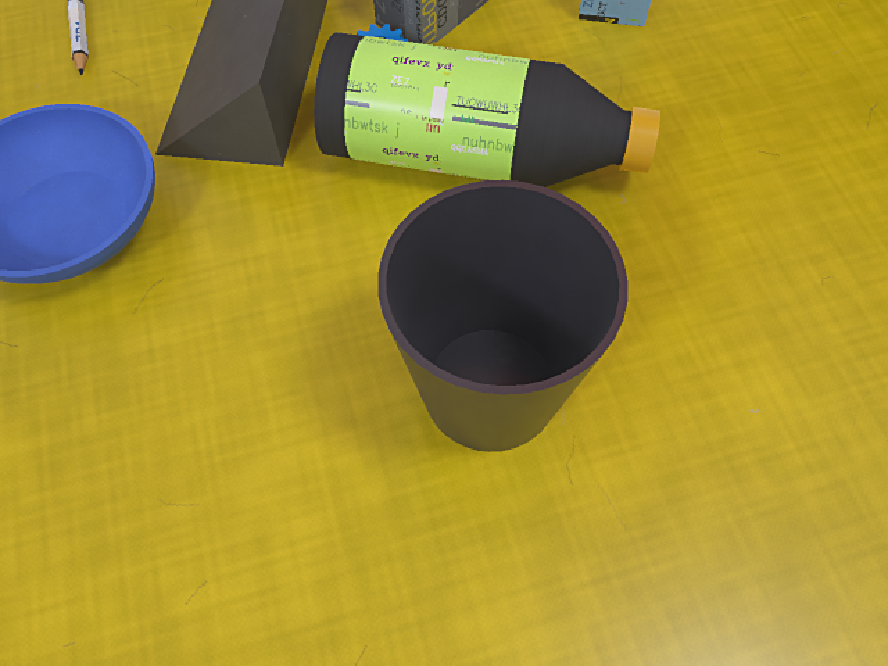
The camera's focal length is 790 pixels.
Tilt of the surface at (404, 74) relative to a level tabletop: 15 degrees
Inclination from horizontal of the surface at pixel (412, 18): 90 degrees
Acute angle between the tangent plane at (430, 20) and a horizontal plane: 90 degrees
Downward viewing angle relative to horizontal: 62 degrees
